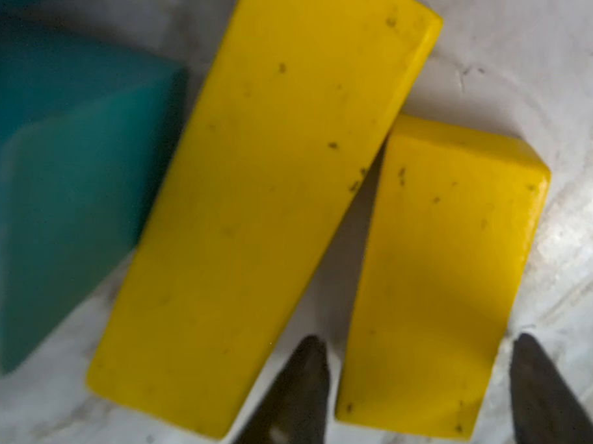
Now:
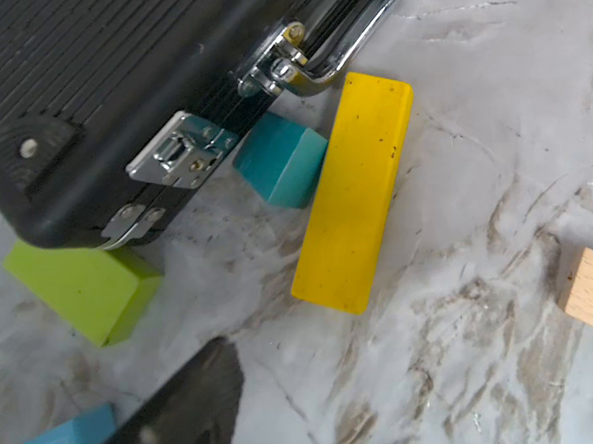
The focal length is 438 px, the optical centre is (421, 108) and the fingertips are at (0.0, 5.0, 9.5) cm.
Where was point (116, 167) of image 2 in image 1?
out of view
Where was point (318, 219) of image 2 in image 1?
[150, 276]
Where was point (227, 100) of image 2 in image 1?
out of view
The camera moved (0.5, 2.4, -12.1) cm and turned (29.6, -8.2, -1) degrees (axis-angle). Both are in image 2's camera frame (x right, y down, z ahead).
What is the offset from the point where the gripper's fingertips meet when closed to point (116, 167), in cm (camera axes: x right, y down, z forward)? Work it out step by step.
In image 1: out of view, so can't triangulate
Depth ≈ 14.7 cm
Right of the camera ≈ -10.3 cm
Down from the camera ≈ 1.8 cm
Offset = (right, down, depth) - fingertips = (-10.3, 1.8, 14.7) - (0.0, 5.0, 9.5) = (-10.3, -3.2, 5.2) cm
Is that point where the fingertips would close? no
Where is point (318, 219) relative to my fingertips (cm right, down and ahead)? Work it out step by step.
In image 1: (150, 276)
Lens distortion: small
Without the rotation = (150, 276) rotated by (-29.6, 8.2, 1) degrees = (132, 592)
Shift in y = 592 - 219 = 373 px
Pixels from centre = 592 - 108 = 484 px
Depth = (focal length × move down - pixels from centre × move ahead) / shift = (438 × 2.4 - 484 × (-12.1)) / 373 = (1051.2 - (-5856.4)) / 373 = 6907.6 / 373 = 18.5 cm
Right of the camera ≈ -4.3 cm
Down from the camera ≈ 4.4 cm
Offset = (right, down, depth) - fingertips = (-4.3, 4.4, 18.5) - (0.0, 5.0, 9.5) = (-4.3, -0.6, 9.0) cm
Is that point where the fingertips would close? no
